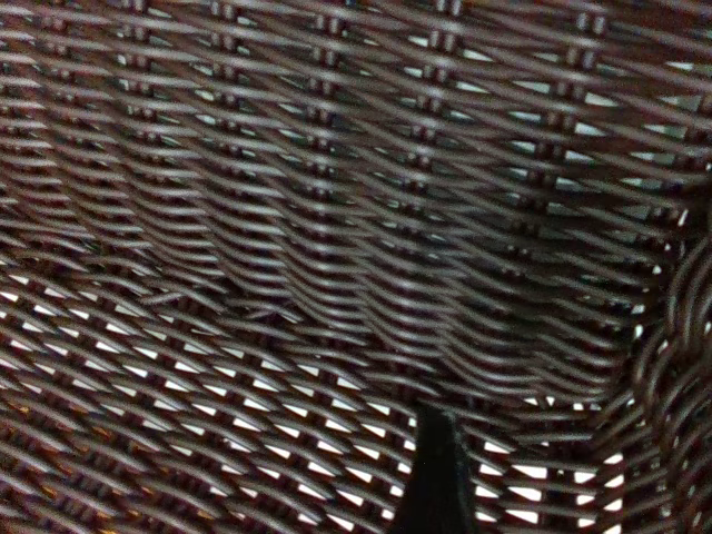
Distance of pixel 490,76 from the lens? 15.4 centimetres
